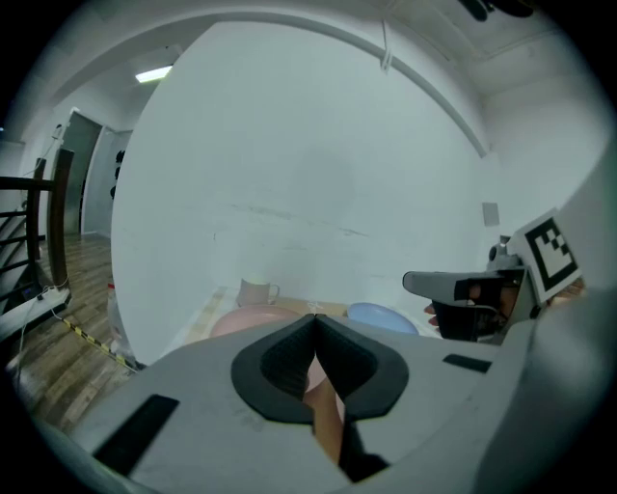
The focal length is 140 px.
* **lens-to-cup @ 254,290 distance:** 36.1 centimetres
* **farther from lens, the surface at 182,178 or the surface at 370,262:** the surface at 370,262
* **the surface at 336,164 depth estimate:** 48.0 centimetres
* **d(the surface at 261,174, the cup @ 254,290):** 36.1 centimetres
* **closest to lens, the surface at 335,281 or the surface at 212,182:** the surface at 212,182
